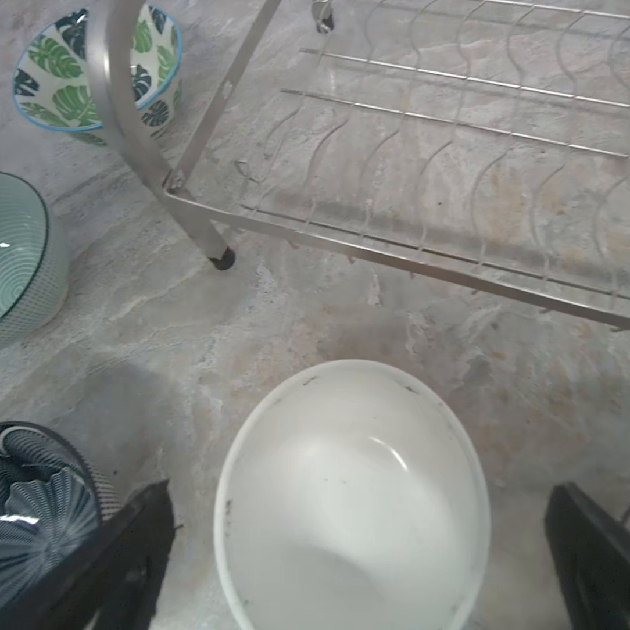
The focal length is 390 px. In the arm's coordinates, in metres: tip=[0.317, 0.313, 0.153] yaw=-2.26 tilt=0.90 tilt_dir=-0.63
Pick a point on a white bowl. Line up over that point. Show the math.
White bowl: at (352, 536)
Going straight down, the gripper lands at: (375, 487)
Offset right in the image: about -0.013 m
Offset up in the image: about -0.022 m
Image right, in the arm's axes = (cos(yaw), sin(yaw)) = (cos(-2.26), sin(-2.26)) = (-0.636, -0.772)
Image up, in the arm's axes = (-sin(yaw), cos(yaw)) = (0.772, -0.636)
Move = offset right * image right + offset up * image up = -0.013 * (-0.636, -0.772) + (-0.022) * (0.772, -0.636) = (-0.009, 0.024) m
Goal = tip + move = (0.317, 0.313) + (-0.009, 0.024) = (0.308, 0.337) m
Distance to move = sqrt((-0.009)^2 + 0.024^2) = 0.026 m
Lined up before the move (within 0.02 m)? 0.026 >= 0.02, so no
